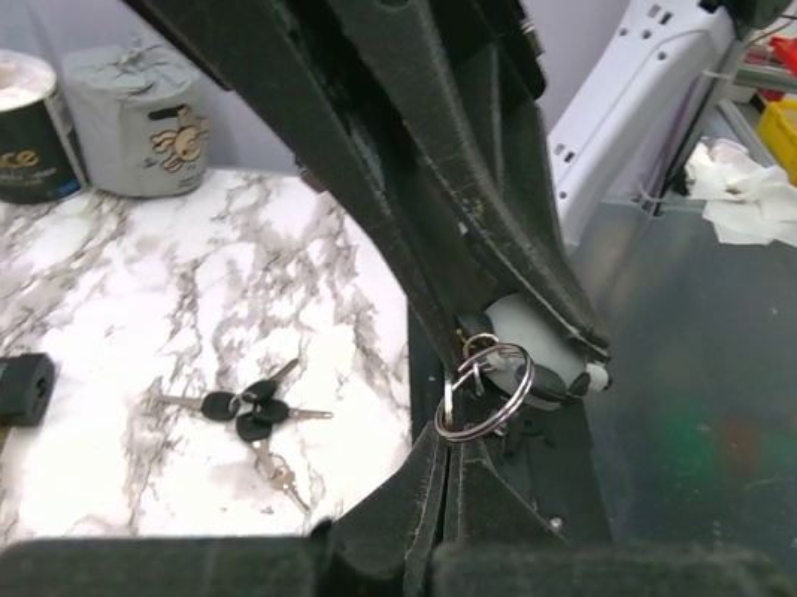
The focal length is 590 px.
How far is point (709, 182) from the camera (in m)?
0.85
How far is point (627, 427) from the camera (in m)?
0.55
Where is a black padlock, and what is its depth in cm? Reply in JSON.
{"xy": [24, 376], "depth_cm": 42.6}
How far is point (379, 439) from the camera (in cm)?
48.7
